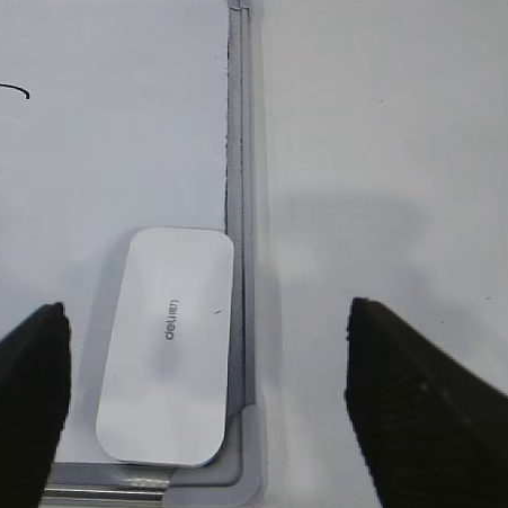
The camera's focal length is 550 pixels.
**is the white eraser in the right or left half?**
left

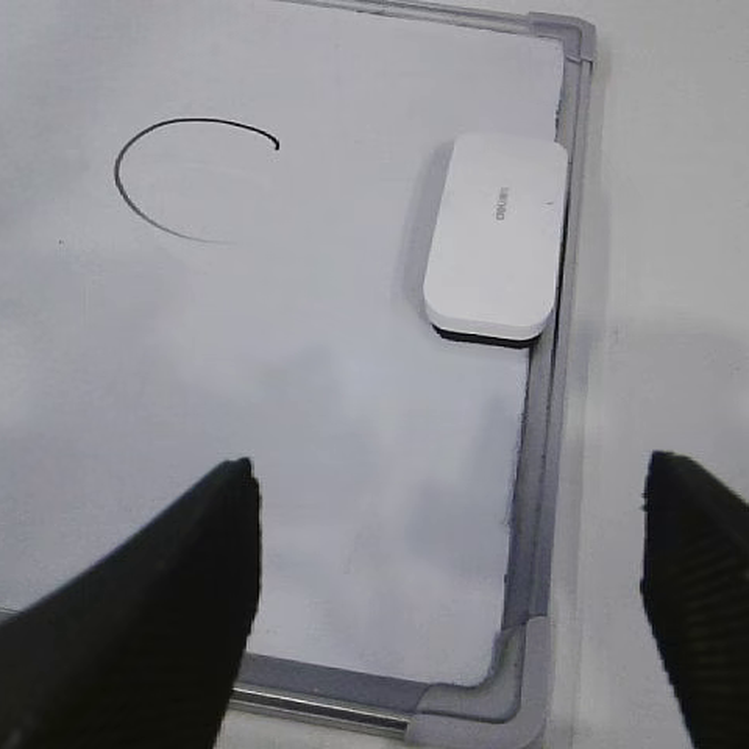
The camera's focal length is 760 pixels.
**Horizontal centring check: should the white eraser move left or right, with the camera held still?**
left

